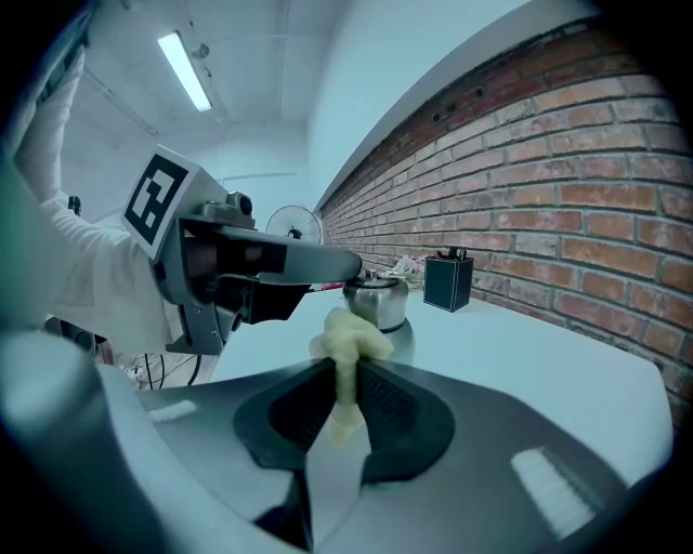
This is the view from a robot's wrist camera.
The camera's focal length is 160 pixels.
Can you tell if the surface at (282, 154) is closer to the camera than the container near (380, 307)? Yes or no?
No.
Can you tell if the surface at (405, 205) is closer to the camera than the bunched cloth near (349, 337)? Yes or no?
No.
Can you tell if the surface at (249, 314) is closer to the camera than the surface at (302, 378)? Yes or no?
No.
Can you tell if the surface at (342, 215) is closer to the camera than the surface at (418, 339)? Yes or no?
No.
